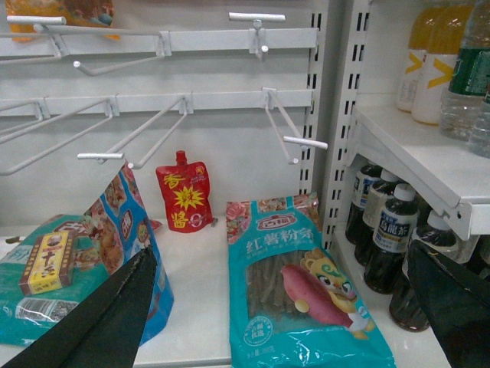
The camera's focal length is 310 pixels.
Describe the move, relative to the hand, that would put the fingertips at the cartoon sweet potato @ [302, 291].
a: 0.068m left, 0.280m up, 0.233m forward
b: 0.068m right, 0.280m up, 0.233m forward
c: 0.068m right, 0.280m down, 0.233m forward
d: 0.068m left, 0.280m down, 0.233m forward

c

